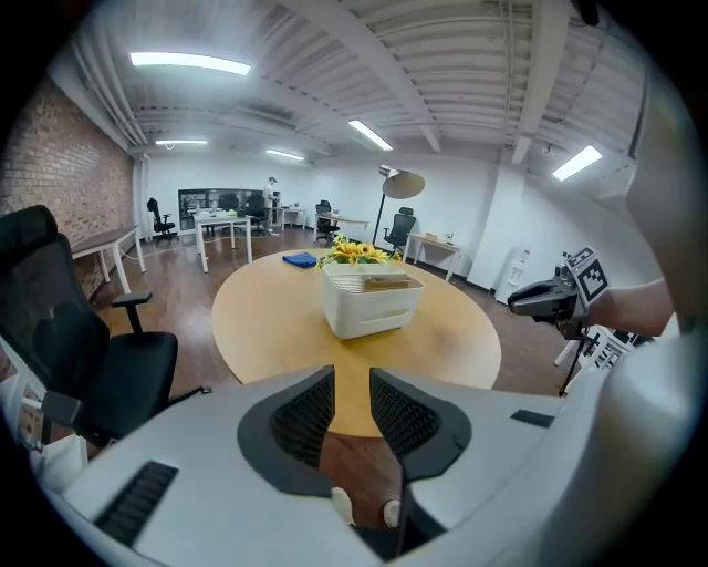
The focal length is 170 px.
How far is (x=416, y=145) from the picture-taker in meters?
3.216

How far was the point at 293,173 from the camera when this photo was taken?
5.362 metres

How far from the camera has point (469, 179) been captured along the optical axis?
9.254ft

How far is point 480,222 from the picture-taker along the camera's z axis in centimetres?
294.0

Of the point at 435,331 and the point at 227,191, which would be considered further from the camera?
the point at 227,191

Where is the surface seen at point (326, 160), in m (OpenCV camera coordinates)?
(-0.947, -3.983, 4.827)

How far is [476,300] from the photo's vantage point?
8.544 ft

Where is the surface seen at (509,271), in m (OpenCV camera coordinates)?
(2.991, -0.153, 2.571)

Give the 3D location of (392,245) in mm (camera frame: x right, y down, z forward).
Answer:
(972, -914, 4315)

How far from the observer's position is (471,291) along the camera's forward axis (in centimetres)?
296.6

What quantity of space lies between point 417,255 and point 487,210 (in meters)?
1.846

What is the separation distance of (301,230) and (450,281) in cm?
499.8

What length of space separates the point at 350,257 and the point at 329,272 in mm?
87

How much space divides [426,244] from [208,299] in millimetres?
4157

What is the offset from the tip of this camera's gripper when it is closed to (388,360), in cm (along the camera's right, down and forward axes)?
(6.0, 11.1, 20.8)

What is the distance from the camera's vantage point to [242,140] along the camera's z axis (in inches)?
136.43

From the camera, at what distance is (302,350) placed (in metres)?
0.307

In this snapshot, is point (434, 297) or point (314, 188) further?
point (314, 188)

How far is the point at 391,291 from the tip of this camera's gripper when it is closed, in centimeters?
20.9

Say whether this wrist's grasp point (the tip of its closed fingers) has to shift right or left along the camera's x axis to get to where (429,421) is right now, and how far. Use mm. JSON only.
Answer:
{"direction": "right", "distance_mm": 24}

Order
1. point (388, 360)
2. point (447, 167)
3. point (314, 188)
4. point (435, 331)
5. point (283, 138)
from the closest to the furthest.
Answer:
point (388, 360) < point (435, 331) < point (447, 167) < point (283, 138) < point (314, 188)

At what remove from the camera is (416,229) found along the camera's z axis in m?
3.810

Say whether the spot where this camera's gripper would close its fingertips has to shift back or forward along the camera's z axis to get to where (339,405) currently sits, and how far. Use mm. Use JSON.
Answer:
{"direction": "forward", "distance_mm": 108}

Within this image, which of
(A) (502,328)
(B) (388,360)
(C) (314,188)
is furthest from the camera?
(C) (314,188)

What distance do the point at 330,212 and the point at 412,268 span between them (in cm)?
393.7

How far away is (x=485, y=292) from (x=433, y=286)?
337.7 centimetres

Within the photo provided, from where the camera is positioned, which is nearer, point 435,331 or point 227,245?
point 435,331
